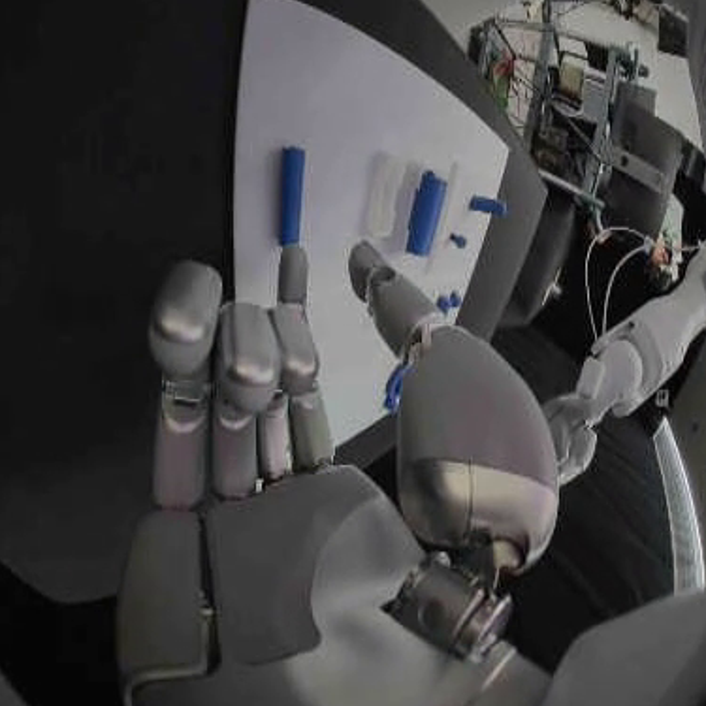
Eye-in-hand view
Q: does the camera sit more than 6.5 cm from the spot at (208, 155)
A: yes
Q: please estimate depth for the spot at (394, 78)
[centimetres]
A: 14.3
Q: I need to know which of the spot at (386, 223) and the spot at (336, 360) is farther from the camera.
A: spot at (336, 360)
